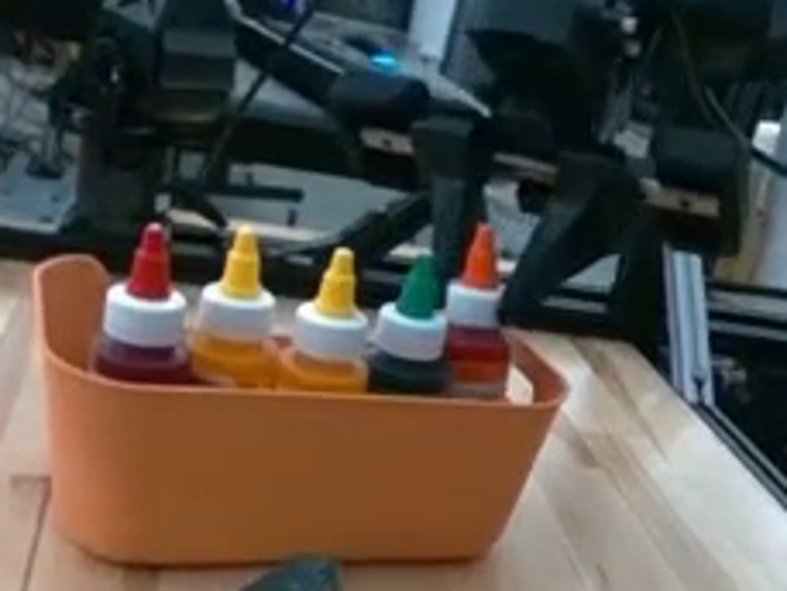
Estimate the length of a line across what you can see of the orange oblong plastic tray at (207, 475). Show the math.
Physical size ≈ 18.6 cm
Opposite edges: (45, 399), (521, 492)
Size in pixels = sqrt((521 - 45)^2 + (492 - 399)^2) = 485 px
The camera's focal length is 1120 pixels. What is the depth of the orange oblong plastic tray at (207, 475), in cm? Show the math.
Depth = focal length * physical size / size in pixels = 1120 * 18.6 / 485 = 43.0 cm
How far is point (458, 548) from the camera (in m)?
0.475
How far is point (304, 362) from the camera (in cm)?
44.7
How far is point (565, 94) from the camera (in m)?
0.483
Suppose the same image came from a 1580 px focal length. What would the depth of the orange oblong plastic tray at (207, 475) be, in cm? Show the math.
Depth = focal length * physical size / size in pixels = 1580 * 18.6 / 485 = 60.6 cm
